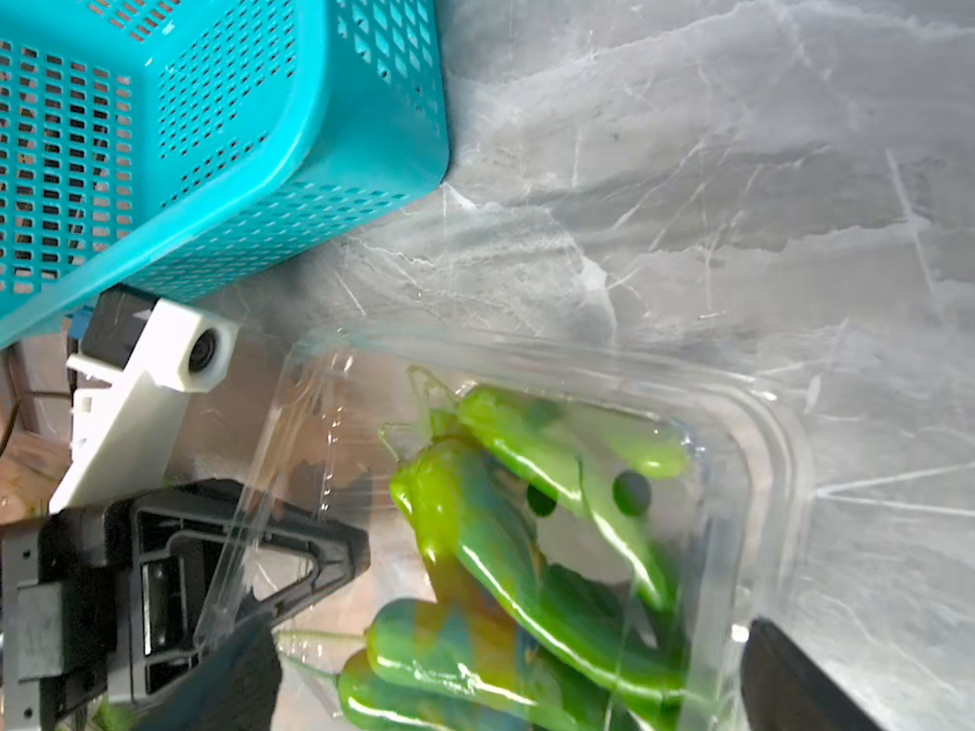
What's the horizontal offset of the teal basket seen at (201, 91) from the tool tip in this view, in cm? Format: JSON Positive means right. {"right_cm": -22}
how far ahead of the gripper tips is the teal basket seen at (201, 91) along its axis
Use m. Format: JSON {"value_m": 0.36}
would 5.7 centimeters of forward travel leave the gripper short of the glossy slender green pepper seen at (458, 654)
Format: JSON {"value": false}
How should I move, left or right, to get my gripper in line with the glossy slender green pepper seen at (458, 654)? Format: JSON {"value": "left"}
